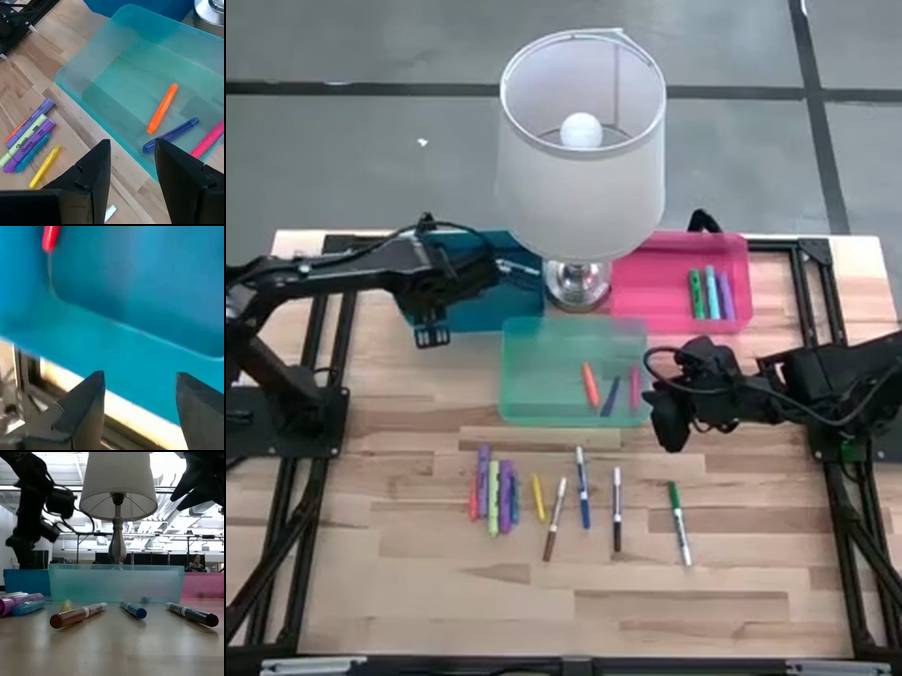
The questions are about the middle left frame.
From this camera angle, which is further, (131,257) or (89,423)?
(131,257)

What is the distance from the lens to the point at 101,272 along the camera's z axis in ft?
0.67

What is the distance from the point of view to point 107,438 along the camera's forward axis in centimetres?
27.7

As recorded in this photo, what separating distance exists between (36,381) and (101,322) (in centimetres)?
13.8

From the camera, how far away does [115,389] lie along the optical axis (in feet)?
0.54

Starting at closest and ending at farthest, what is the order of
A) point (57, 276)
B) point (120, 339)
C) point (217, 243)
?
1. point (217, 243)
2. point (120, 339)
3. point (57, 276)

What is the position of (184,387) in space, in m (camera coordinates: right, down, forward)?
(0.027, 0.018, 0.093)

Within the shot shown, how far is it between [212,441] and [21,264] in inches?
7.62

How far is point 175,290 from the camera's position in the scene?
0.582ft

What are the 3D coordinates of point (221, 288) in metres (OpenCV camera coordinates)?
(0.070, -0.032, 0.160)

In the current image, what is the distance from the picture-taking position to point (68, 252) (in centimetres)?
21.4

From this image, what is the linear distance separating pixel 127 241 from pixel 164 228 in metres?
0.03

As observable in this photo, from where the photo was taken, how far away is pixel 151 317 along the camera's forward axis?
0.646ft

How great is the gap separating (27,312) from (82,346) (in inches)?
2.55

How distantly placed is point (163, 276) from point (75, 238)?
0.08 m

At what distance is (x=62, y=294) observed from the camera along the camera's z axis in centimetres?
23.7

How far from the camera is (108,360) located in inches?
7.30

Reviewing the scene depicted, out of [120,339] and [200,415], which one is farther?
[120,339]

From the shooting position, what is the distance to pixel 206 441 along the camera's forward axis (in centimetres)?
7.7

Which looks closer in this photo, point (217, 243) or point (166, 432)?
point (217, 243)

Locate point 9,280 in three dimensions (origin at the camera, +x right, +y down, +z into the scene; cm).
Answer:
(-8.1, -4.6, 20.6)

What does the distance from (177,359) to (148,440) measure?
0.12m

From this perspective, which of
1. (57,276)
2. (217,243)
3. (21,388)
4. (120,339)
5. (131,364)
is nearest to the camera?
(217,243)
